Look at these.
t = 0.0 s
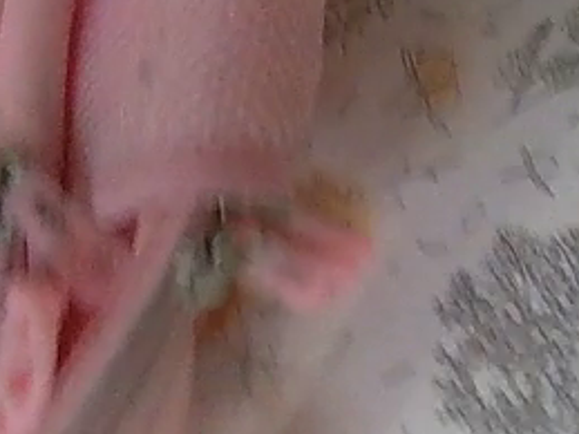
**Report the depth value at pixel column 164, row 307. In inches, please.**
6.0 in

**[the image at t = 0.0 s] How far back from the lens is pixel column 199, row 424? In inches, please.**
9.4 in

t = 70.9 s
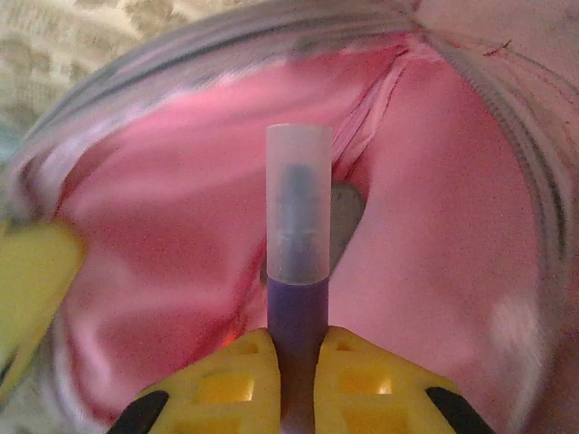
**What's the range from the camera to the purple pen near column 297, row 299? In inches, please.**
3.2 in

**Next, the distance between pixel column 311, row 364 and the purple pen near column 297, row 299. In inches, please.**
0.6 in

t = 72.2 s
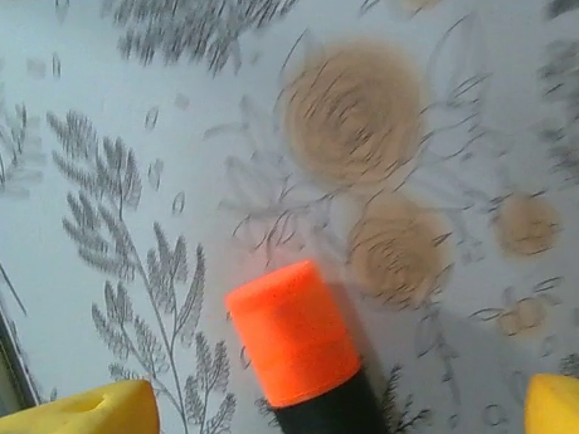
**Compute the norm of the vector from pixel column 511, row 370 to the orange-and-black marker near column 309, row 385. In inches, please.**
2.4 in

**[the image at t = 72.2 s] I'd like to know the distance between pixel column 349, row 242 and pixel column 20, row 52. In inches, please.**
4.1 in

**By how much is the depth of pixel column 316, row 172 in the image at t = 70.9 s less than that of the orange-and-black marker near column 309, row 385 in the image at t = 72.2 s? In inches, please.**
1.8 in

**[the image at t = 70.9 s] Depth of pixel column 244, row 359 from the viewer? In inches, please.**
3.0 in

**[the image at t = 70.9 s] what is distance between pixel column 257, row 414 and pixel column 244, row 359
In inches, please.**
0.8 in

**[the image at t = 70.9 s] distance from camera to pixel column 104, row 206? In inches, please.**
4.6 in

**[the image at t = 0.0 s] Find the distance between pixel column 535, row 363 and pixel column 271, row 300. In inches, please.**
2.8 in

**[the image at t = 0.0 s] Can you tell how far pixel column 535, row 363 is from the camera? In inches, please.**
7.6 in

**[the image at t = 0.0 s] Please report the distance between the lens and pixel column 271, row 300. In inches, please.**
9.1 in

